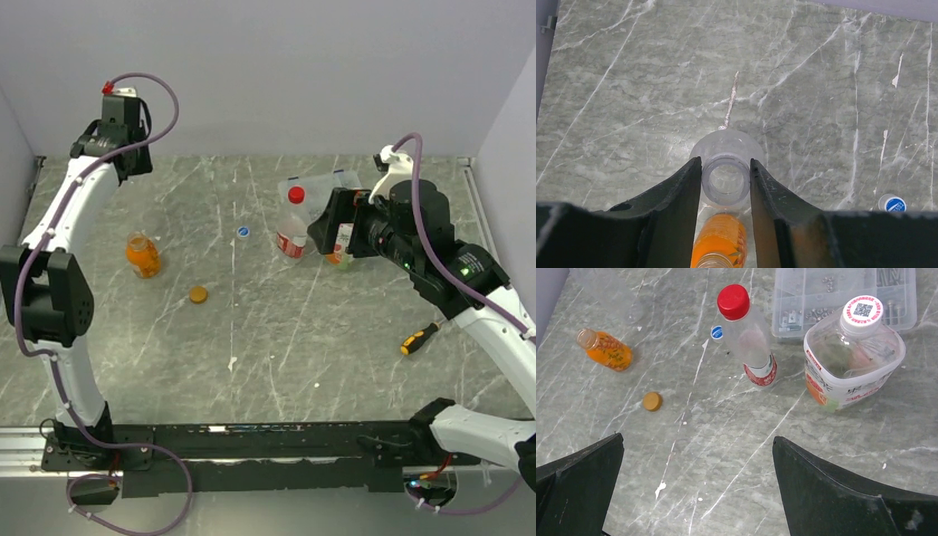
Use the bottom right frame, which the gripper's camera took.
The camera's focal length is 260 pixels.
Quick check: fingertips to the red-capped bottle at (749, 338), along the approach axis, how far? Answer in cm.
17.2 cm
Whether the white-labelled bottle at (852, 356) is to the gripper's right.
yes
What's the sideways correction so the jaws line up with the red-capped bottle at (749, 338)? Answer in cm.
right 5.6 cm
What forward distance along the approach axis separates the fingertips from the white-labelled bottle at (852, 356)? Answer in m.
0.109 m
